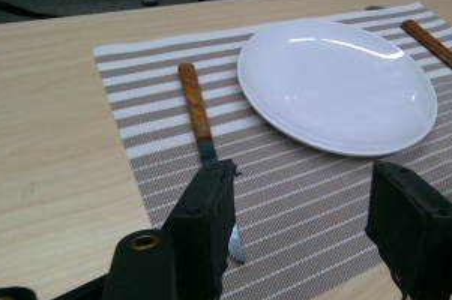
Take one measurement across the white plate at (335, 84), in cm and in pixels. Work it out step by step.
True size ~ 19.9 cm
Opposite edges: (240, 51), (433, 123)
Apparent size = sqrt((433 - 240)**2 + (123 - 51)**2) = 206 px
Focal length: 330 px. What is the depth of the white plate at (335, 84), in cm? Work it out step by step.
Distance = focal length * true size / apparent size = 330 * 19.9 / 206 = 31.9 cm
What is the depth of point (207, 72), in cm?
32.8
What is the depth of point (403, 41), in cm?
41.6
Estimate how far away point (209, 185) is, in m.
0.088
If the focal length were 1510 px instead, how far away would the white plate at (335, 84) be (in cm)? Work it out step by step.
Distance = focal length * true size / apparent size = 1510 * 19.9 / 206 = 145.9 cm
